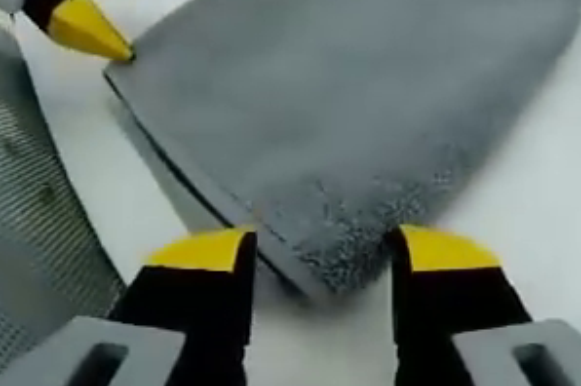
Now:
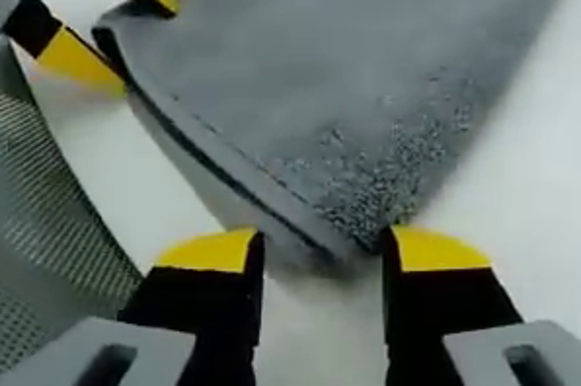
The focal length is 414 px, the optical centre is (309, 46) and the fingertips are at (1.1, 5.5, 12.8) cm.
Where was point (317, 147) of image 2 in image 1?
[302, 195]
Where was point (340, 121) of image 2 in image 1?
[325, 174]
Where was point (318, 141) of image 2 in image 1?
[304, 190]
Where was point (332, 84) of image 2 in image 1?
[322, 141]
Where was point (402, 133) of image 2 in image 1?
[381, 190]
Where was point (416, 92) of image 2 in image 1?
[401, 152]
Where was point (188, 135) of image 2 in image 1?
[184, 173]
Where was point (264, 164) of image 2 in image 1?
[252, 207]
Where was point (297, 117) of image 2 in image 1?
[286, 168]
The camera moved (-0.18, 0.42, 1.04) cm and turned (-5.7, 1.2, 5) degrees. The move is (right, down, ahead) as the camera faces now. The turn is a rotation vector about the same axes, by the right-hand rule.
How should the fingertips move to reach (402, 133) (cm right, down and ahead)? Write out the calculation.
Same point in image 1: (381, 190)
Lens distortion: too large to triangulate
Estimated depth ≈ 13.6 cm
Right of the camera = (x - centre x) × depth / focal length = (402 - 309) × 13.6 / 414 = 3.1 cm
Down from the camera = (y - centre y) × depth / focal length = (133 - 46) × 13.6 / 414 = 2.9 cm
From the fingertips = (right, down, depth) - fingertips = (3.1, 2.9, 13.6) - (1.1, 5.5, 12.8) = (2.0, -2.6, 0.8) cm
Is that point where the fingertips would close? no
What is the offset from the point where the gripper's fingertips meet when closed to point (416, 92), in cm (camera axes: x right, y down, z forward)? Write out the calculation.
Same point in image 1: (401, 152)
Lens distortion: too large to triangulate
Estimated depth ≈ 14.4 cm
Right of the camera = (x - centre x) × depth / focal length = (416 - 309) × 14.4 / 414 = 3.7 cm
Down from the camera = (y - centre y) × depth / focal length = (92 - 46) × 14.4 / 414 = 1.6 cm
From the fingertips = (right, down, depth) - fingertips = (3.7, 1.6, 14.4) - (1.1, 5.5, 12.8) = (2.6, -3.9, 1.6) cm
Is that point where the fingertips would close? no
